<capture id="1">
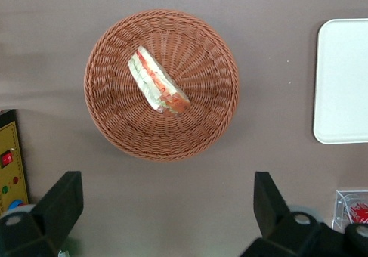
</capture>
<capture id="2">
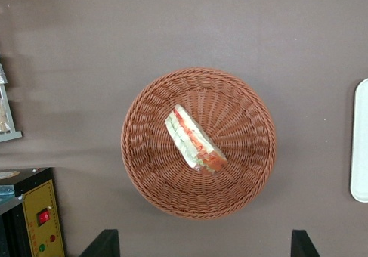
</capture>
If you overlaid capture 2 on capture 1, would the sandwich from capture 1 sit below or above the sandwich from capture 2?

above

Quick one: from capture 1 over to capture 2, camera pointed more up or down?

up

